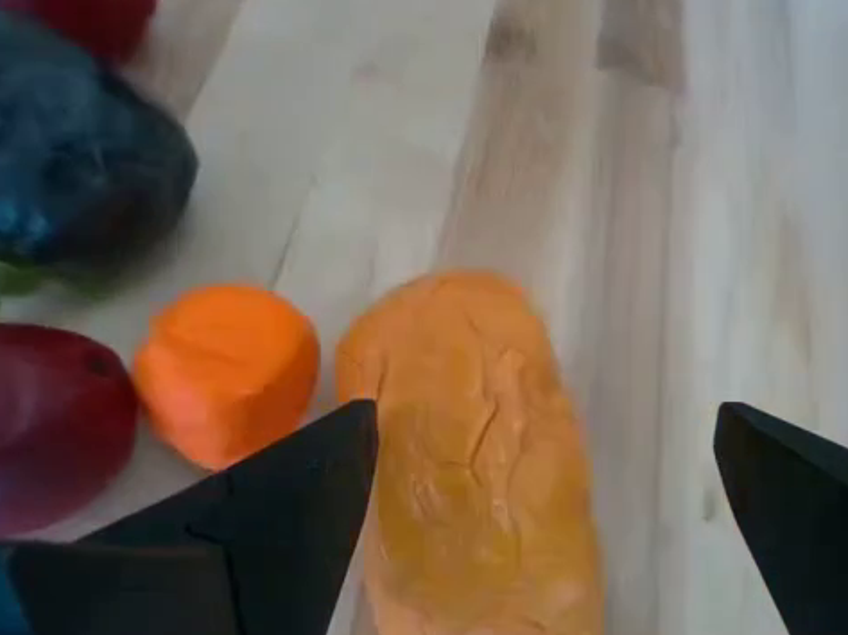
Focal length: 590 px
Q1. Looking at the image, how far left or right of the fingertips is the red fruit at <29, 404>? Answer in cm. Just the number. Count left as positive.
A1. 9.9

